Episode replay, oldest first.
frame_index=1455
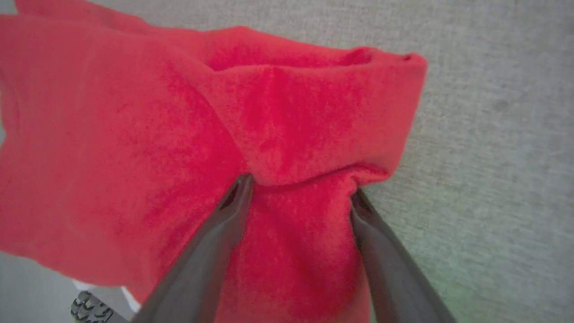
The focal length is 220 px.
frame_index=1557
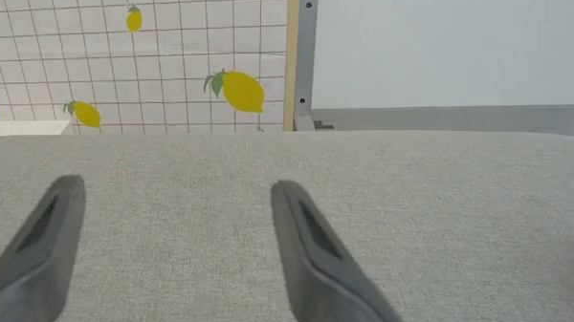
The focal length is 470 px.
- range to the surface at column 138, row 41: 87.9 centimetres
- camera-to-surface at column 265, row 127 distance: 99.0 centimetres
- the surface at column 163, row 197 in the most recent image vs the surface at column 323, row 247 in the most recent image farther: the surface at column 163, row 197 in the most recent image
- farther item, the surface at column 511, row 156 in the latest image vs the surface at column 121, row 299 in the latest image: the surface at column 511, row 156 in the latest image
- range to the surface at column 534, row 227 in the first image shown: 7.1 centimetres
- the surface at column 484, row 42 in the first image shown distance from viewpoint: 7.8 centimetres
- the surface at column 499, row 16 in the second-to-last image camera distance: 7.5 centimetres
